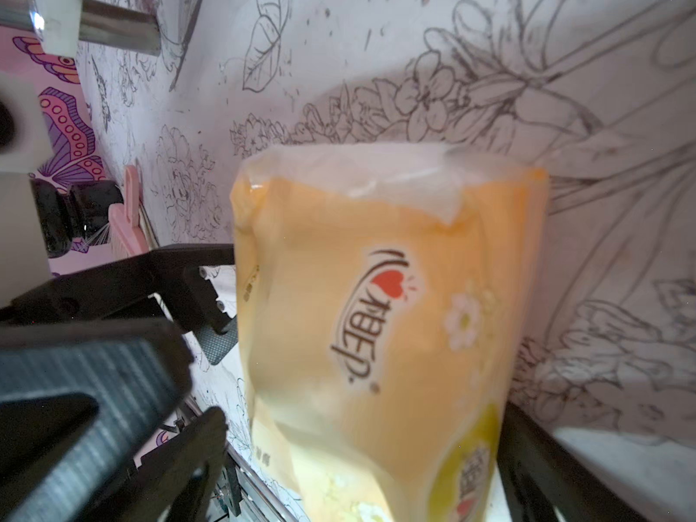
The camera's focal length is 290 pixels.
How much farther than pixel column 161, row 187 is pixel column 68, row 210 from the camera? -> 120 mm
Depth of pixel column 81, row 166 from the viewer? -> 559 mm
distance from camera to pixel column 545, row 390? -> 84 mm
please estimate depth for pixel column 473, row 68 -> 79 mm
